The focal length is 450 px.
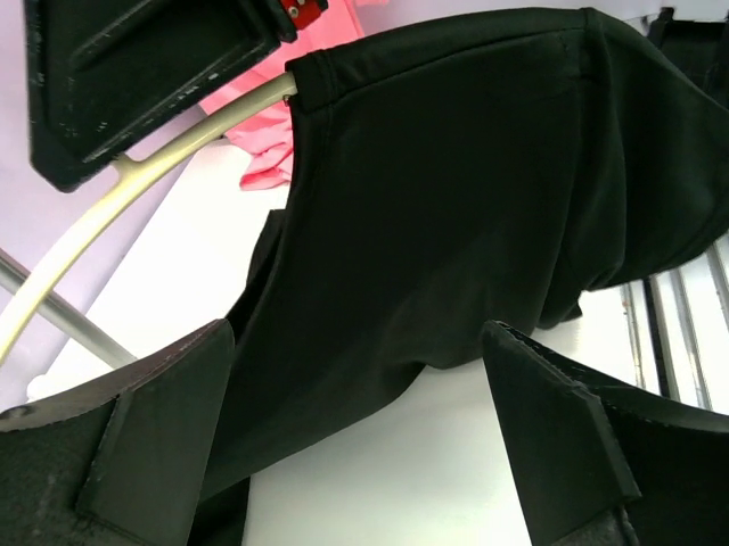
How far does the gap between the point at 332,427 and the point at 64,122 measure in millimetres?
221

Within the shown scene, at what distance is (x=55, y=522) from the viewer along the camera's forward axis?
0.215ft

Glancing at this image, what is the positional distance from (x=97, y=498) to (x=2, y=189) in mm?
678

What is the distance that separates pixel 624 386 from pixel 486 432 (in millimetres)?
283

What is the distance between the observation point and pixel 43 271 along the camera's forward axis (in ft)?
0.481

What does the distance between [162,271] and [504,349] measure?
636 millimetres

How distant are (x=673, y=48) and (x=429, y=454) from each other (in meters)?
0.376

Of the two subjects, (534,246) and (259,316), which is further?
(534,246)

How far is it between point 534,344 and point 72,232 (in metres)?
0.149

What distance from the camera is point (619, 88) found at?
20.2cm

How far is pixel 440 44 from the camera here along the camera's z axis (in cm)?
16.4

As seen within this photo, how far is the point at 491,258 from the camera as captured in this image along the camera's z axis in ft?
0.775

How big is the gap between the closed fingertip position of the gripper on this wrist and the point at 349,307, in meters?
0.069

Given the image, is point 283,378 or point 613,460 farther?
point 283,378

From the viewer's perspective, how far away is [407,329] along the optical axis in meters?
0.252

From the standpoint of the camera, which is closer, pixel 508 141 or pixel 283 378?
pixel 508 141

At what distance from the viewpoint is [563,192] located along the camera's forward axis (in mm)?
216

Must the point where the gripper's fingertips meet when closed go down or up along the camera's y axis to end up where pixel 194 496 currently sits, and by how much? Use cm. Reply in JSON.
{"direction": "down", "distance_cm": 3.8}

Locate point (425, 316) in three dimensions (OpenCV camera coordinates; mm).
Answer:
(33, 22, 250)

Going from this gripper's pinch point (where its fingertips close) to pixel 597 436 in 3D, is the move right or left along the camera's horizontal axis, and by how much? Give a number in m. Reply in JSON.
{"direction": "right", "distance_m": 0.043}

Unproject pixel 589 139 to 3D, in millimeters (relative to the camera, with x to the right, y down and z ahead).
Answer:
(103, -64, 204)

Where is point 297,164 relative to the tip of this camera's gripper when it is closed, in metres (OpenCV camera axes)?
(-0.024, -0.062, 0.017)

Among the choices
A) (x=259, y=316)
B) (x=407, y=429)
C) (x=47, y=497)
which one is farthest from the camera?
(x=407, y=429)

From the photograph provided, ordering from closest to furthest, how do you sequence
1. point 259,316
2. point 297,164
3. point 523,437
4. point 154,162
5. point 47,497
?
1. point 47,497
2. point 523,437
3. point 154,162
4. point 297,164
5. point 259,316

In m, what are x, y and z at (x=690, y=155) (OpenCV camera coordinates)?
(0.171, -0.064, 0.231)

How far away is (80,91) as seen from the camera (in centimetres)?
12.2

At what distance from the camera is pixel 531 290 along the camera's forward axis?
25.6cm
